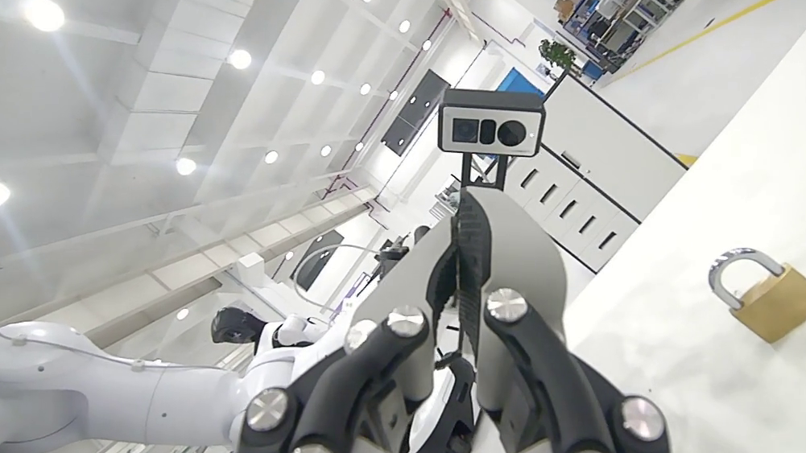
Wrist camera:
> What's the biggest dimension of the padlock @ (780, 303)?
Approximately 6.4 centimetres.
> Camera-to-steel shackle @ (744, 253) range?
Approximately 22.1 centimetres.
> Quick check: width of the padlock @ (780, 303)?
Approximately 4.2 centimetres.
> Looking at this photo, what's the depth of the padlock @ (780, 303)?
Approximately 22.0 centimetres.
